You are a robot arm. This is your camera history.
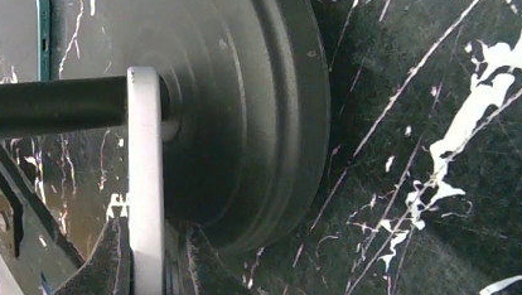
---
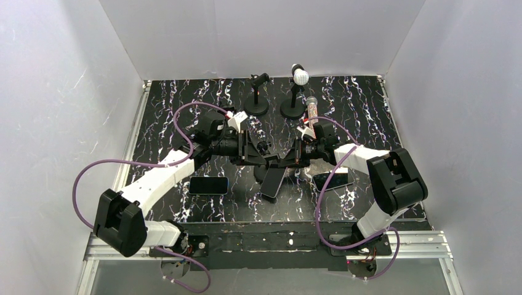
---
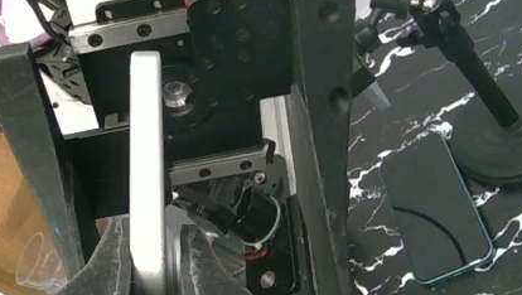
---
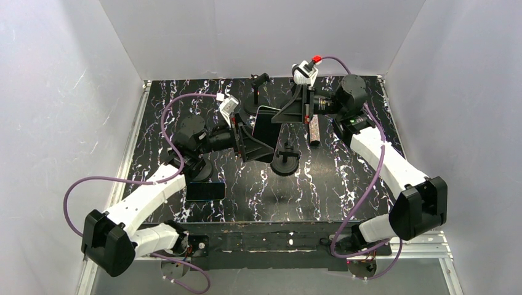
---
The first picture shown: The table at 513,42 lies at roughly 13 cm from the camera.
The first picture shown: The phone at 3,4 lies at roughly 34 cm from the camera.
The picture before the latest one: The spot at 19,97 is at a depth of 19 cm.
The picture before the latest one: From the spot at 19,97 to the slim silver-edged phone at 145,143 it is 10 cm.
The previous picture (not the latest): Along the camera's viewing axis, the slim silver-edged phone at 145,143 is 12 cm out.
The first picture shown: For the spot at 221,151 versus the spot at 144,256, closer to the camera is the spot at 144,256.
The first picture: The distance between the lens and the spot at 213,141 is 16 cm.
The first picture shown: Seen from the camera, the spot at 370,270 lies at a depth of 18 cm.
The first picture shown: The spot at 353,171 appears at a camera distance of 18 cm.
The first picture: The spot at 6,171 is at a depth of 45 cm.
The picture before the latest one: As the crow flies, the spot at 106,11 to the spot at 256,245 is 48 cm.
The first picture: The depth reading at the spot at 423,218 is 16 cm.
